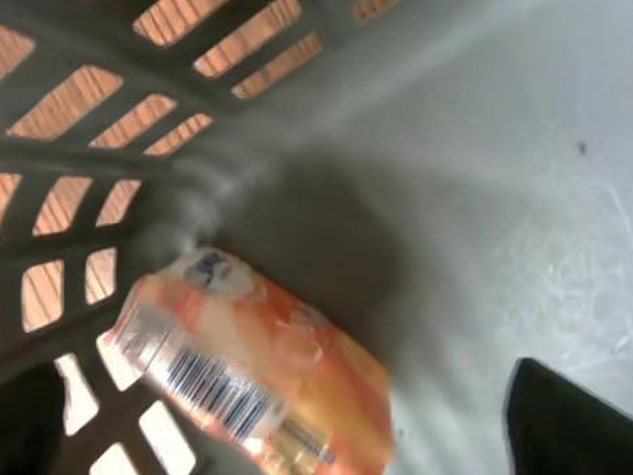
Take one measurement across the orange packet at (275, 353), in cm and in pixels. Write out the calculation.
Actual size ~ 4.6 cm
Opposite edges: (219, 438), (307, 305)
Apparent size = sqrt((307 - 219)**2 + (438 - 305)**2) = 159 px
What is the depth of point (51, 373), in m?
0.089
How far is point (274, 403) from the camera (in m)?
0.110
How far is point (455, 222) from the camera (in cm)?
13.9
